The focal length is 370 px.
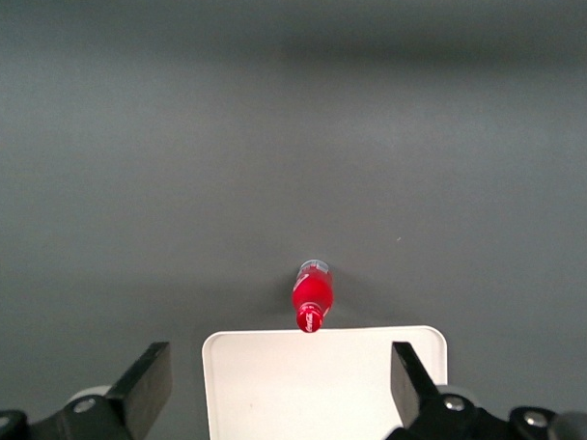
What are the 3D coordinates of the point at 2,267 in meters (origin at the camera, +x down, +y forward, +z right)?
(0.077, 0.604, -0.470)

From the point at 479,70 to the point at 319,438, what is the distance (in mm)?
611

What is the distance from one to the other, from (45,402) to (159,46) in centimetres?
60.6

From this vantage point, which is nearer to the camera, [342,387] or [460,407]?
[460,407]

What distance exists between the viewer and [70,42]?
564mm

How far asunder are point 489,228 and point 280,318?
345 mm

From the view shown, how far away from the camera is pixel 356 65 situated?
1.762 ft

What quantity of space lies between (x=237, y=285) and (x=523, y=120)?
0.49m

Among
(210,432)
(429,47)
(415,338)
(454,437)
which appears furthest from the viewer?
(210,432)

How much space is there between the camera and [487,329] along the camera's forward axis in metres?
0.56

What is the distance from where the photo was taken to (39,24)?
56.5 centimetres

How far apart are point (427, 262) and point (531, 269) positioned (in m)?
0.15

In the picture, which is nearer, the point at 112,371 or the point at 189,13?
the point at 189,13

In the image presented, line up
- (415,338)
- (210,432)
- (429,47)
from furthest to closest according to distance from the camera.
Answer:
(210,432) → (415,338) → (429,47)

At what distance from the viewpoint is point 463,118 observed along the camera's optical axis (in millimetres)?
533

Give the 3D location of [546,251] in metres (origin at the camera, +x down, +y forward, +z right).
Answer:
(0.047, 0.541, 0.377)

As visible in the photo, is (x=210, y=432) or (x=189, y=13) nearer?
(x=189, y=13)

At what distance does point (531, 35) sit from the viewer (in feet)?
1.69

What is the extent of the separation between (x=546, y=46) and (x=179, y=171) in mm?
563

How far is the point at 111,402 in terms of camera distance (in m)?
0.11

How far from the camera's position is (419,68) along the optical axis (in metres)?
0.53

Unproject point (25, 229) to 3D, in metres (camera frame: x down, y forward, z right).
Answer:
(0.015, 0.595, -0.427)

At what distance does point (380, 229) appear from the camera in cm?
55.6
